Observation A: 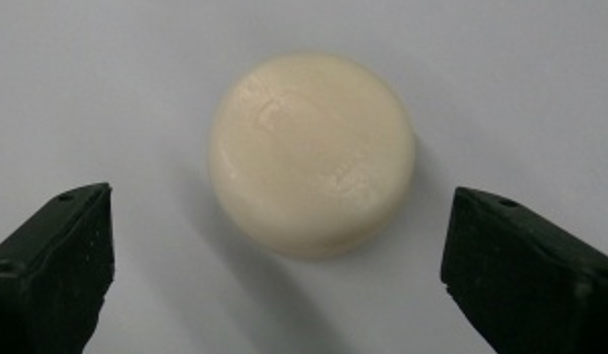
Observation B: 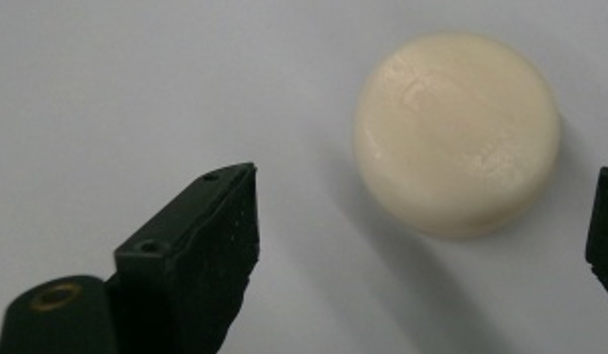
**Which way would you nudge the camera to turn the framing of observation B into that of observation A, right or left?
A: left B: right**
B

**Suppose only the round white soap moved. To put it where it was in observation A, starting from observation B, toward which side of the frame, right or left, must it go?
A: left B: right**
A

